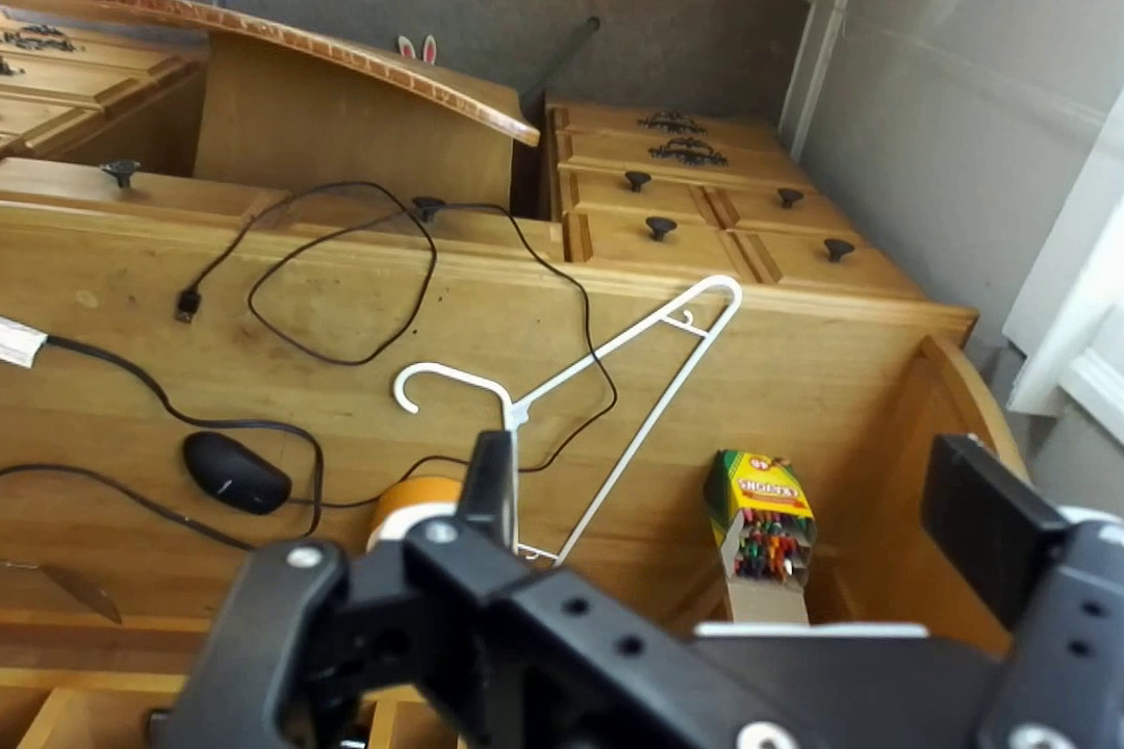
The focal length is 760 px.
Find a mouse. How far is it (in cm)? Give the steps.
Pixel: (231, 471)
Edge pixels: (183, 443), (281, 504)
Size in the image = sqrt((281 - 183)^2 + (504 - 443)^2) = 115 px
Real size ≈ 10.5 cm
Depth = focal length * real size / size in the image = 760 * 10.5 / 115 = 69.4 cm
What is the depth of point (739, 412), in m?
0.73
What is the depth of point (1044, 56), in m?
0.68
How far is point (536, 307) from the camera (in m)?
0.66
